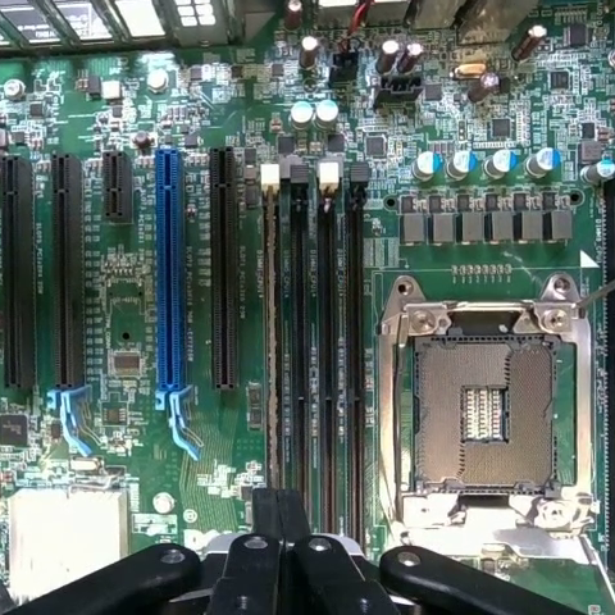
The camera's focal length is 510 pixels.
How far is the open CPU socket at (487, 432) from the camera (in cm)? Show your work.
Physical size ≈ 8.9 cm
Edge pixels: (487, 303), (487, 550)
Size in the image = 550 - 303 = 247 px
Depth = focal length × physical size / size in the image = 510 × 8.9 / 247 = 18.4 cm
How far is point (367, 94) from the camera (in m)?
0.19
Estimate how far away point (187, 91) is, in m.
0.20
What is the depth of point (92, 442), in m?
0.20
